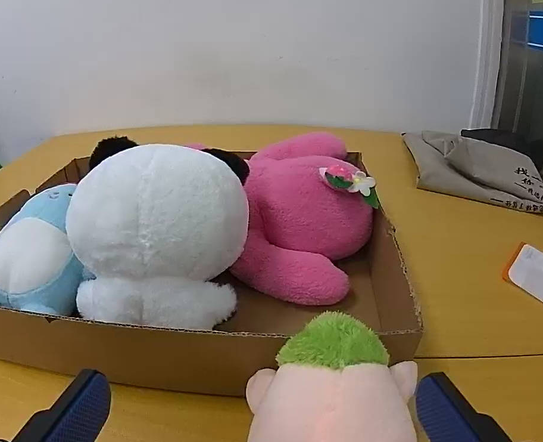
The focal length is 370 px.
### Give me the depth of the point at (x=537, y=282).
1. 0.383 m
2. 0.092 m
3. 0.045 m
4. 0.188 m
1.

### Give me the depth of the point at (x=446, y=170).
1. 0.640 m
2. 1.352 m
1.

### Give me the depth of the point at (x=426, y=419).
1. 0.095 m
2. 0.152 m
1.

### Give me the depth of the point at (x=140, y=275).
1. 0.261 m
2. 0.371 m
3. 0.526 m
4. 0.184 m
1.

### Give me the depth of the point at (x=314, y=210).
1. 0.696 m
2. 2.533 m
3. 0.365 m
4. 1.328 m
3.

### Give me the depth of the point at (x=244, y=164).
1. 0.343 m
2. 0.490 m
1.

